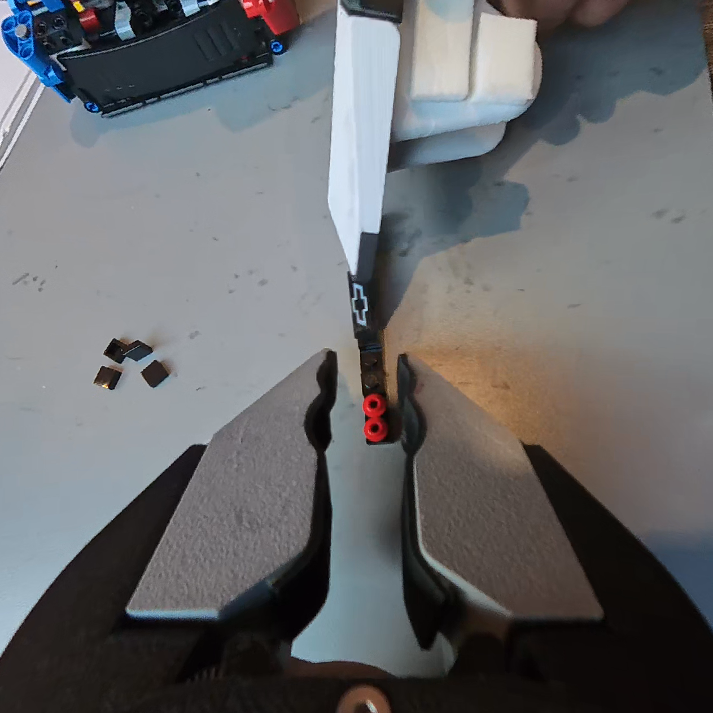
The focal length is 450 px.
Q1. Give the depth of the grey tabletop at (x=179, y=221) relative to the camera. A rough figure will do. Answer in a sentence.
A1. It's 207mm away.

Q2. Next, the distance between the grey tabletop at (x=179, y=221) and the black strip at (x=370, y=362). A rough figure will do. Answer in a sentence.
A2. The distance is about 114mm.

Q3. Of the black strip at (x=370, y=362) and the spot at pixel (x=150, y=489), which is a longer way from the camera? Answer in a sentence.
A3. I think the black strip at (x=370, y=362).

Q4. How far is the spot at pixel (x=142, y=389) from me, looking through this camera? A rough figure will do. Answer in a sentence.
A4. The depth is 181mm.

Q5. Say whether the spot at pixel (x=327, y=666) is located less than 60mm from the camera that shot this. Reply YES or NO.
A5. NO

